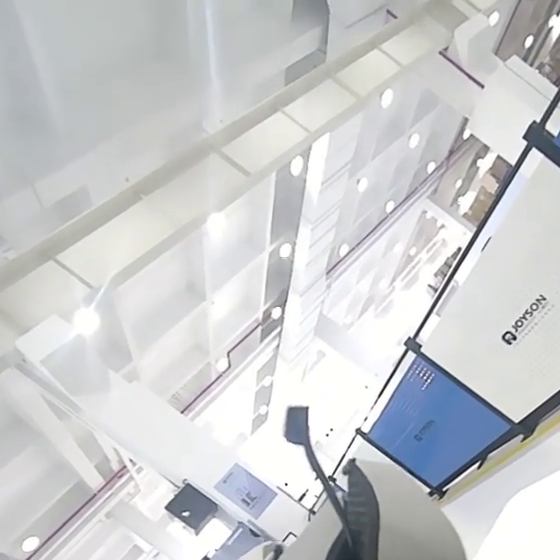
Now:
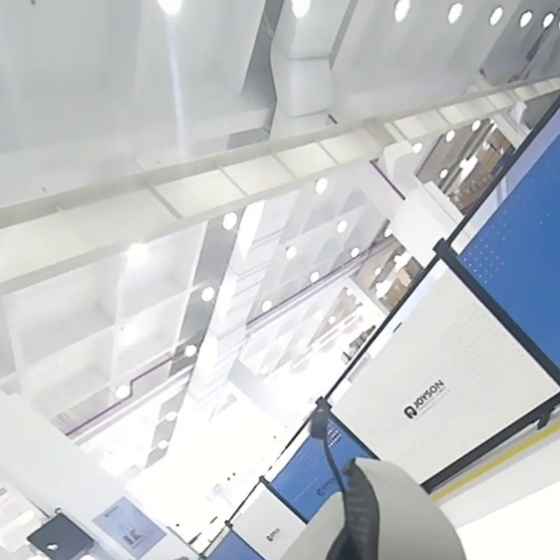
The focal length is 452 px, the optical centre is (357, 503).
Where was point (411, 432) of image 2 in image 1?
[511, 361]
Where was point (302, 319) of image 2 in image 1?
[381, 256]
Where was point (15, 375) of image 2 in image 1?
[133, 364]
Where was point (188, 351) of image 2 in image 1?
[274, 313]
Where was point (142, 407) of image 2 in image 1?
[241, 376]
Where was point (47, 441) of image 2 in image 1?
[167, 421]
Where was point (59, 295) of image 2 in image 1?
[155, 281]
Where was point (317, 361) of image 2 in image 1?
[401, 299]
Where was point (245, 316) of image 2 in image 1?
[324, 266]
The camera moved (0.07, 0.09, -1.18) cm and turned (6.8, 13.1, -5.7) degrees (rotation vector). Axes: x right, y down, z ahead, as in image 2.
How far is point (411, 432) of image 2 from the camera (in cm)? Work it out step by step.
Same point in image 1: (511, 361)
Lens distortion: small
With the camera's turn undone = (511, 361) rotated by (-6.8, -13.1, 5.7) degrees = (409, 433)
Parallax in x = 409 - 411 = -2 px, too small to triangulate
Depth ≈ 306.9 cm
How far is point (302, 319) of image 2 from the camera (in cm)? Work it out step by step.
Same point in image 1: (381, 256)
Lens distortion: small
With the camera's turn undone = (381, 256) rotated by (-6.8, -13.1, 5.7) degrees = (299, 319)
Parallax in x = 299 - 302 = -3 px, too small to triangulate
Depth ≈ 915.5 cm
